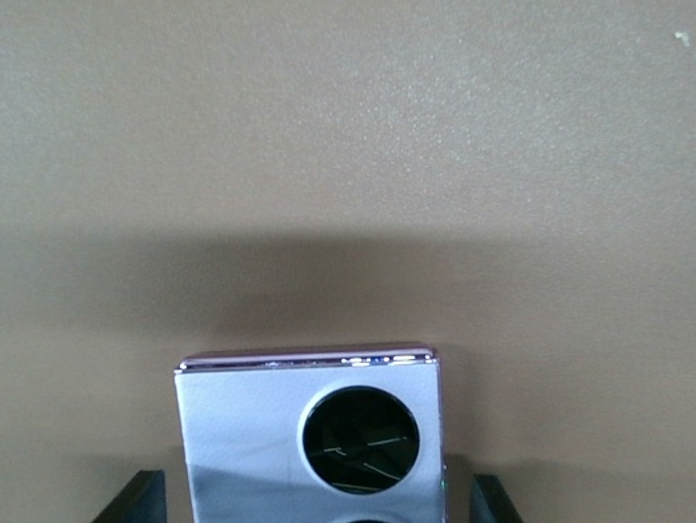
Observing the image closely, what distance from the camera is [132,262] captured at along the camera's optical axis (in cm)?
15.3

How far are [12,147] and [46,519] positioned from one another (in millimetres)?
120

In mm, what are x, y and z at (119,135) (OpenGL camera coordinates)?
(-65, 36, -149)

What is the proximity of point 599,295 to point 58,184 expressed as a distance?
15.9 centimetres

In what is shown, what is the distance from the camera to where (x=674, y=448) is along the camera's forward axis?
0.488 ft

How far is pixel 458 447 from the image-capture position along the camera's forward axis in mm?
155

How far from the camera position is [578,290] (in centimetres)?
14.5

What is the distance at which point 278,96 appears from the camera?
5.67 inches

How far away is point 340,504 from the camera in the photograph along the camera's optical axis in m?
0.141

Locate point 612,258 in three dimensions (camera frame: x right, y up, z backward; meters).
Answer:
(0.074, 0.001, -0.143)

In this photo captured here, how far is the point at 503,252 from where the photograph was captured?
0.477 ft

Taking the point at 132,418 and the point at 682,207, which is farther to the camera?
the point at 132,418

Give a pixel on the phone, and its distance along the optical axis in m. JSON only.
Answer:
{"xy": [310, 486], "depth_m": 0.141}

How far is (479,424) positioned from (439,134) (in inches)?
3.38

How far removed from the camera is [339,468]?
13.9 centimetres

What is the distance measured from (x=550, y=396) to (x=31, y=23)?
0.595 feet
